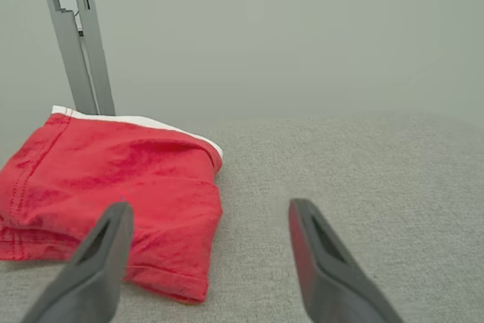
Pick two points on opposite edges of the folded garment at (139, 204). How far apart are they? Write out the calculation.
Physical span ~ 15.0 cm
Opposite edges: (0, 172), (218, 223)
Span in pixels = sqrt((218 - 0)**2 + (223 - 172)**2) = 224 px
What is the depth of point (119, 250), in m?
0.093
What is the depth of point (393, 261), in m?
0.257
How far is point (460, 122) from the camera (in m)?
0.453
